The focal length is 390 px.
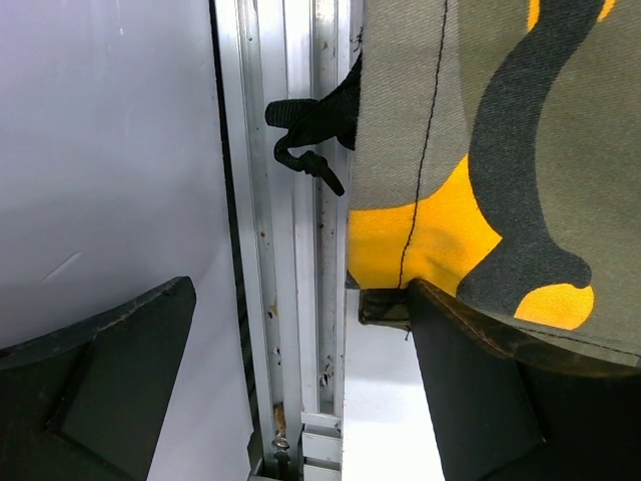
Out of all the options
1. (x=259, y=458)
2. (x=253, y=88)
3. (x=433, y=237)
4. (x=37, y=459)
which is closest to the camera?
(x=37, y=459)

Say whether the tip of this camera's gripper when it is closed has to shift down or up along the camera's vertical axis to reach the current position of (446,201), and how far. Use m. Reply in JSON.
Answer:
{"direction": "up", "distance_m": 0.030}

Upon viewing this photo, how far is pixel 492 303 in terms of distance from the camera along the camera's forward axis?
0.456 ft

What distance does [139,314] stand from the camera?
0.11 metres

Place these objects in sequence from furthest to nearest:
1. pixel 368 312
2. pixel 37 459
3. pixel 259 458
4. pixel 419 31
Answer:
pixel 259 458 > pixel 368 312 > pixel 419 31 > pixel 37 459

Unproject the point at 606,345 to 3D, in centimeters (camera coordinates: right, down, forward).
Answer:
(10.5, 3.6, 13.8)

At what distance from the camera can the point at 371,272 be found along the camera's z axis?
0.468ft

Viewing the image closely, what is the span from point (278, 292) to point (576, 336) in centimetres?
14.9

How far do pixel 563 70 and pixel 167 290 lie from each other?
5.30 inches

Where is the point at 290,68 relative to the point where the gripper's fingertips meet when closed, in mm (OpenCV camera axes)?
(-3, -85, 3)

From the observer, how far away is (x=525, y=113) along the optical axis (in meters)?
0.11

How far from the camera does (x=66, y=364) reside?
0.08 meters

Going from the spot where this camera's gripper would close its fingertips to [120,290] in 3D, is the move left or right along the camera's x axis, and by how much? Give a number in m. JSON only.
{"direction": "left", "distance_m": 0.060}

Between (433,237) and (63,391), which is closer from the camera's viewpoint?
(63,391)

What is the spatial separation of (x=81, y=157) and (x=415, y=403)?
0.542 ft

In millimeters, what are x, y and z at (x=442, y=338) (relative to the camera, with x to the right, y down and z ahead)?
(36, 26, 110)

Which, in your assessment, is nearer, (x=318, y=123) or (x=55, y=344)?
(x=55, y=344)

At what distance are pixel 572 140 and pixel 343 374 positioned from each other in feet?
0.47

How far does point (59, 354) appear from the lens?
7.7 cm

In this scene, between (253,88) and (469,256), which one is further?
(253,88)

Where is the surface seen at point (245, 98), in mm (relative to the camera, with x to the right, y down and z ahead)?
(-32, -69, 186)

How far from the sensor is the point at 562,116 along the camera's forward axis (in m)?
0.11

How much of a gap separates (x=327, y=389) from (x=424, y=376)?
0.345 ft

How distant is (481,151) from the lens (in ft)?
0.39

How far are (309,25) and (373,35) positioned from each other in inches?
1.81

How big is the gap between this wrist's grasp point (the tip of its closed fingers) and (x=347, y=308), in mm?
27

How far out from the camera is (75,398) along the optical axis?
0.260 ft
